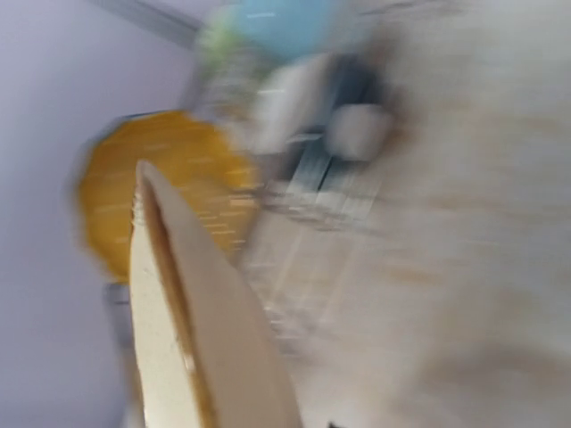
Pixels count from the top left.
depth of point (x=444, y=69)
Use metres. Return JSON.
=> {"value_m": 0.335}
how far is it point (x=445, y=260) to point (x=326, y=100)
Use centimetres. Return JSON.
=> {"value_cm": 14.0}
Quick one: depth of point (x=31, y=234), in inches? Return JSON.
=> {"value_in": 25.5}
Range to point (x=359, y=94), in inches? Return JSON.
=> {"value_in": 13.1}
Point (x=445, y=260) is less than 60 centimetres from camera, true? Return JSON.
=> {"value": true}
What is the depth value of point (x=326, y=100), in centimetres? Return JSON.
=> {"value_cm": 32.2}
